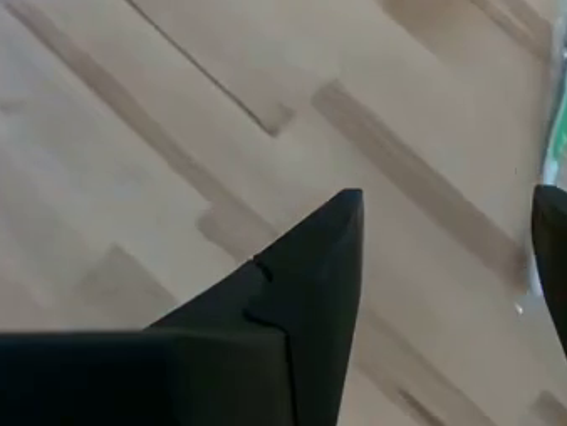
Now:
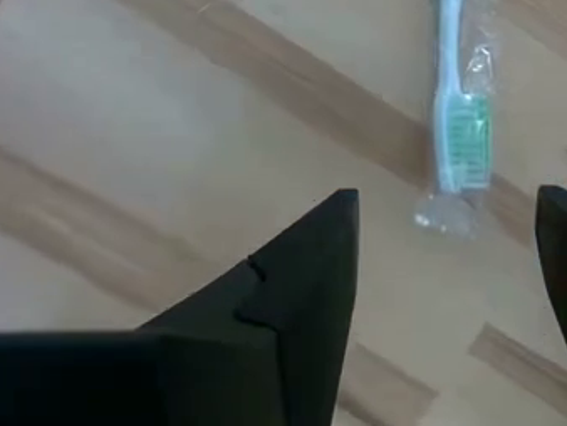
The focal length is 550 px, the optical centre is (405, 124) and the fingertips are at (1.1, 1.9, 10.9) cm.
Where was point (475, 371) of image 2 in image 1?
[533, 424]
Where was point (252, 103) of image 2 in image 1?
[420, 220]
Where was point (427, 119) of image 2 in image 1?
[524, 244]
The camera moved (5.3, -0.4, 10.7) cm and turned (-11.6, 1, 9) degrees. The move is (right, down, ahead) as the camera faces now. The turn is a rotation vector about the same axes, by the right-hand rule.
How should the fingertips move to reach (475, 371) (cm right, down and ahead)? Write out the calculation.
Same point in image 1: (533, 424)
Lens distortion: small
Corrected for the turn = (533, 424) rotated by (11.6, -1, -9) degrees = (547, 271)
Disparity in y = 271 - 371 = -100 px
Pixels from centre = 271 - 124 = 147 px
Depth = (focal length * move down - pixels from centre * move ahead) / disparity = (550 * (-0.4) - 147 * 10.7) / (-100) = (-220 - 1572.9) / (-100) = -1792.9 / (-100) = 17.9 cm
Right of the camera = (x - centre x) * depth / focal length = (475 - 405) * 17.9 / 550 = 2.3 cm
Down from the camera = (y - centre y) * depth / focal length = (371 - 124) * 17.9 / 550 = 8.0 cm
From the fingertips = (right, down, depth) - fingertips = (2.3, 8.0, 17.9) - (1.1, 1.9, 10.9) = (1.2, 6.1, 7.0) cm
Between the fingers? no
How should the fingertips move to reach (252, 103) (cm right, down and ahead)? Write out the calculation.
Same point in image 1: (420, 220)
Lens distortion: small
Corrected for the turn = (420, 220) rotated by (11.6, -1, -9) degrees = (416, 105)
Disparity in x = 416 - 252 = 164 px
Pixels from centre = 416 - 405 = 11 px
Depth = (focal length * move right - pixels from centre * move ahead) / disparity = (550 * 5.3 - 11 * 10.7) / 164 = (2915 - 117.7) / 164 = 2797.3 / 164 = 17.1 cm
Right of the camera = (x - centre x) * depth / focal length = (252 - 405) * 17.1 / 550 = -4.8 cm
Down from the camera = (y - centre y) * depth / focal length = (103 - 124) * 17.1 / 550 = -0.7 cm
From the fingertips = (right, down, depth) - fingertips = (-4.8, -0.7, 17.1) - (1.1, 1.9, 10.9) = (-5.9, -2.6, 6.2) cm
Between the fingers? no
